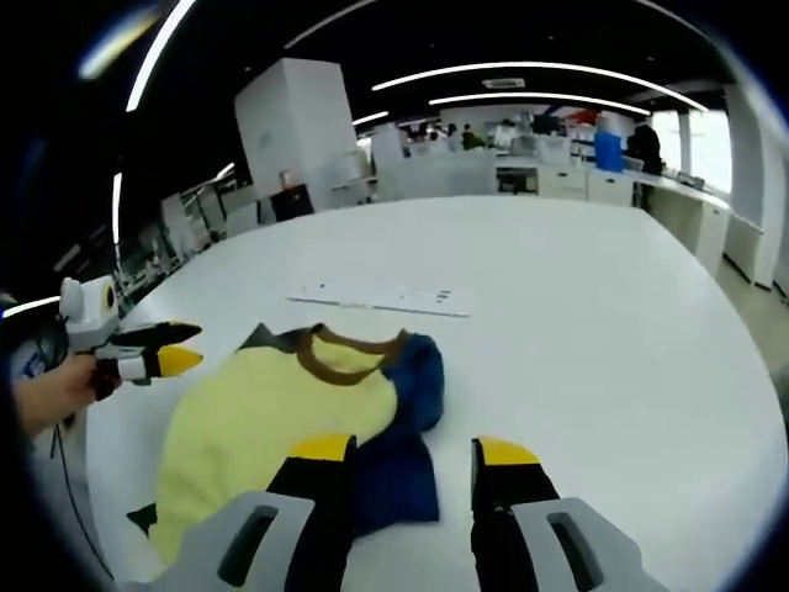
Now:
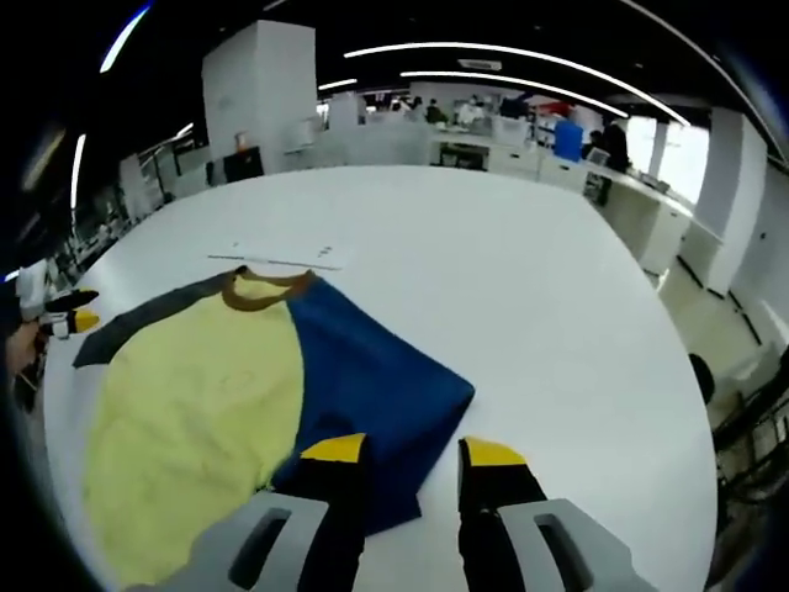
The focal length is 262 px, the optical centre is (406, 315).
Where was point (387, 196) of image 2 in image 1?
[476, 230]
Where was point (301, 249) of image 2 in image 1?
[406, 293]
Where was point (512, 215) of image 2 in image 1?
[602, 243]
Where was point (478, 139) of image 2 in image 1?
[522, 161]
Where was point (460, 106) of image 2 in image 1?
[493, 128]
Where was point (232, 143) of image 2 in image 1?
[277, 181]
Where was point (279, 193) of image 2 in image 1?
[348, 229]
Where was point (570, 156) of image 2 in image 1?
[613, 167]
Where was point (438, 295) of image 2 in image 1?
[579, 341]
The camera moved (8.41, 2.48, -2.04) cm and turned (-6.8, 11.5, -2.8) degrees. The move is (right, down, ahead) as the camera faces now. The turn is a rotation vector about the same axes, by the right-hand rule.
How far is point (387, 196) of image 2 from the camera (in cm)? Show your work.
Match in image 1: (476, 230)
Lens distortion: too large to triangulate
Depth by eye ≈ 47.7 cm
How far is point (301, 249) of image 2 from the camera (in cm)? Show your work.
Match in image 1: (406, 293)
Lens distortion: too large to triangulate
Depth by eye ≈ 33.4 cm
